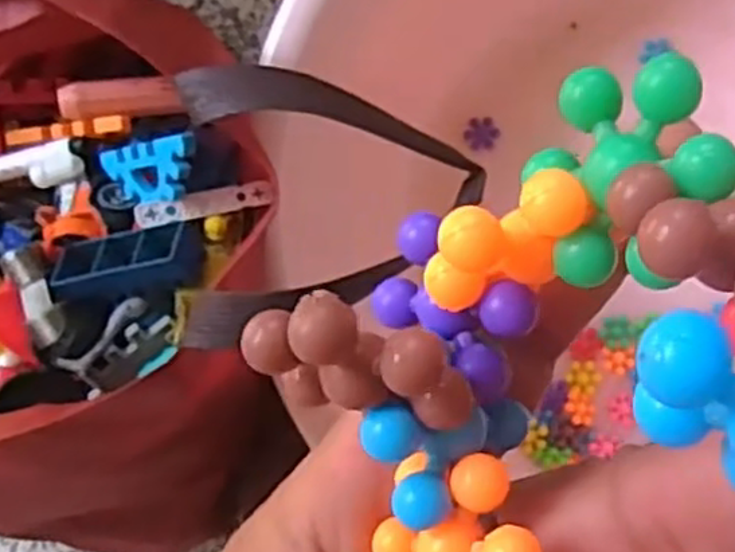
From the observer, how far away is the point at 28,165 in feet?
1.63

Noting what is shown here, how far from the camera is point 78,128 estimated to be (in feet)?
1.61

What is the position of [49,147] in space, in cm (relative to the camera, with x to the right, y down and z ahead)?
(-15.4, -6.4, 49.2)

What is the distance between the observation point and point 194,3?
0.73 meters

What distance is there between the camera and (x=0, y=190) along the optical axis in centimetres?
51.9

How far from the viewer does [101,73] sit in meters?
0.56

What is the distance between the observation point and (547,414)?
62.6 cm

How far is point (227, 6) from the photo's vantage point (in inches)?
28.20

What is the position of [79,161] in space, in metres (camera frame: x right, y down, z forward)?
(-0.139, -0.056, 0.488)

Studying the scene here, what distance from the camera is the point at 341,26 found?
53.5 centimetres

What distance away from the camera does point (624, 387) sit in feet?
2.04
